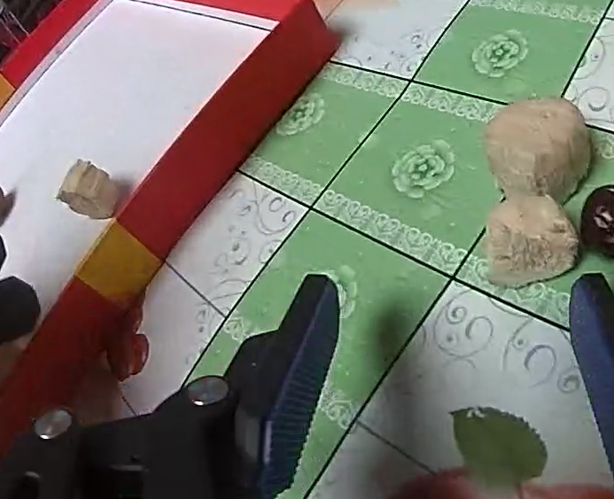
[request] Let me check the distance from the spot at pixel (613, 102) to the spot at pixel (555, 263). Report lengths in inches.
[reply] 2.4in
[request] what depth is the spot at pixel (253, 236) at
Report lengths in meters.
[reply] 0.187m
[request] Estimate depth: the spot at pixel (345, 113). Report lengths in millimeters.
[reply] 197mm
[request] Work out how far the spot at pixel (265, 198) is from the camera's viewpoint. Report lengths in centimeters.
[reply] 19.5cm
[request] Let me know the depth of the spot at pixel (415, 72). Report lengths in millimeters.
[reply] 190mm
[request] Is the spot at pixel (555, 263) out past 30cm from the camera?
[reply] No
